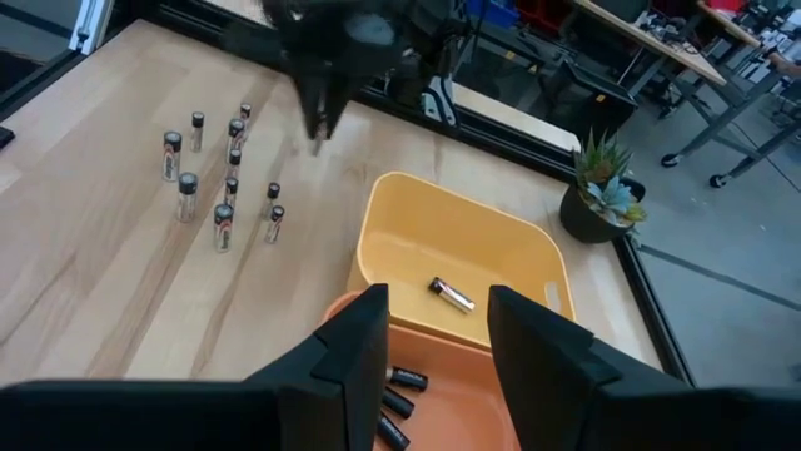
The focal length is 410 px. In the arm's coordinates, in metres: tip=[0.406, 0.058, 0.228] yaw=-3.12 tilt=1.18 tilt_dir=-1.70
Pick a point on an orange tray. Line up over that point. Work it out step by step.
Orange tray: pixel (459, 420)
Going straight down, the gripper lands: below the picture
Gap right in the picture ≈ 0.120 m
Gap up in the picture ≈ 0.060 m
Picture right, in the arm's axes = (cos(yaw), sin(yaw)) = (cos(-3.12), sin(-3.12)) = (-1.000, -0.022)
Picture up, in the arm's axes = (-sin(yaw), cos(yaw)) = (0.022, -1.000)
Move = gap right × picture right + gap up × picture up = 0.120 × (-1.000, -0.022) + 0.060 × (0.022, -1.000) = (-0.119, -0.063) m
Goal = tip + move = (0.406, 0.058) + (-0.119, -0.063) = (0.287, -0.005) m
Length of the move = √((-0.119)² + (-0.063)²) = 0.135 m
Lined up already (within 0.02 m)? 0.135 ≥ 0.02, so no
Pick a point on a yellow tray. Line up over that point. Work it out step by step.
Yellow tray: pixel (434, 236)
Going straight down, the gripper lands: below the picture
Gap right in the picture ≈ 0.094 m
Gap up in the picture ≈ 0.232 m
Picture right, in the arm's axes = (cos(yaw), sin(yaw)) = (cos(-3.12), sin(-3.12)) = (-1.000, -0.022)
Picture up, in the arm's axes = (-sin(yaw), cos(yaw)) = (0.022, -1.000)
Move = gap right × picture right + gap up × picture up = 0.094 × (-1.000, -0.022) + 0.232 × (0.022, -1.000) = (-0.089, -0.234) m
Goal = tip + move = (0.406, 0.058) + (-0.089, -0.234) = (0.317, -0.176) m
Length of the move = √((-0.089)² + (-0.234)²) = 0.250 m
Lined up already (within 0.02 m)? 0.250 ≥ 0.02, so no
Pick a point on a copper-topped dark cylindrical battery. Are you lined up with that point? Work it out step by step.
Copper-topped dark cylindrical battery: pixel (232, 183)
Going straight down, the gripper lands: below the picture
Gap right in the picture ≈ -0.105 m
Gap up in the picture ≈ 0.205 m
Picture right, in the arm's axes = (cos(yaw), sin(yaw)) = (cos(-3.12), sin(-3.12)) = (-1.000, -0.022)
Picture up, in the arm's axes = (-sin(yaw), cos(yaw)) = (0.022, -1.000)
Move = gap right × picture right + gap up × picture up = -0.105 × (-1.000, -0.022) + 0.205 × (0.022, -1.000) = (0.110, -0.203) m
Goal = tip + move = (0.406, 0.058) + (0.110, -0.203) = (0.516, -0.145) m
Length of the move = √(0.110² + (-0.203)²) = 0.231 m
Lined up (within 0.02 m)? 0.231 ≥ 0.02, so no
